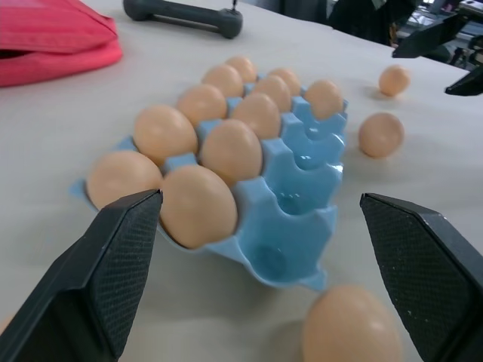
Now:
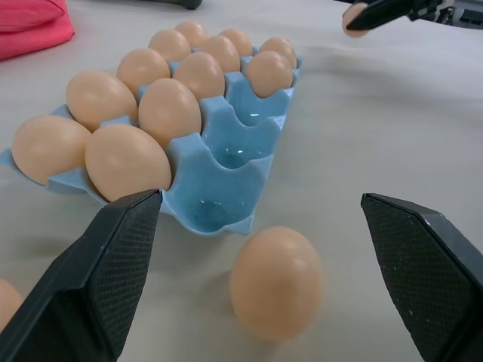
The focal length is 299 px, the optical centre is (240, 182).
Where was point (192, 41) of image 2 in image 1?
[244, 77]
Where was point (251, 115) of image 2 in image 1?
[302, 156]
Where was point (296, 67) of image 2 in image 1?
[343, 110]
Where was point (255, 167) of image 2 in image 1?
[321, 218]
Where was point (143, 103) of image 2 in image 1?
[208, 142]
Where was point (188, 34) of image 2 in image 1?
[239, 69]
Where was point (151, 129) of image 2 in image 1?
[216, 169]
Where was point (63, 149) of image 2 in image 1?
[136, 185]
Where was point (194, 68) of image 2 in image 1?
[253, 108]
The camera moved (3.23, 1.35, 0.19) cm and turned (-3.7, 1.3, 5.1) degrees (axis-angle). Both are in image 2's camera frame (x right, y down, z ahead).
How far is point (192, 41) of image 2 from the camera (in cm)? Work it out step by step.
In image 1: (244, 77)
Lens distortion: small
With the camera's turn undone = (244, 77) rotated by (3.7, -1.3, -5.1) degrees = (227, 55)
Shift in x = 227 - 192 = 35 px
Pixels from centre = 227 - 240 = -13 px
Depth = (focal length * move right - pixels from centre * move ahead) / shift = (299 * 3.23 - (-13) * 0.19) / 35 = (965.77 - (-2.47)) / 35 = 968.24 / 35 = 27.7 cm
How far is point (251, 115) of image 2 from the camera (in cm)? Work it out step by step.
In image 1: (302, 156)
Lens distortion: small
With the camera's turn undone = (302, 156) rotated by (3.7, -1.3, -5.1) degrees = (292, 131)
Shift in x = 292 - 251 = 41 px
Pixels from centre = 292 - 240 = 52 px
Depth = (focal length * move right - pixels from centre * move ahead) / shift = (299 * 3.23 - 52 * 0.19) / 41 = (965.77 - 9.88) / 41 = 955.89 / 41 = 23.3 cm
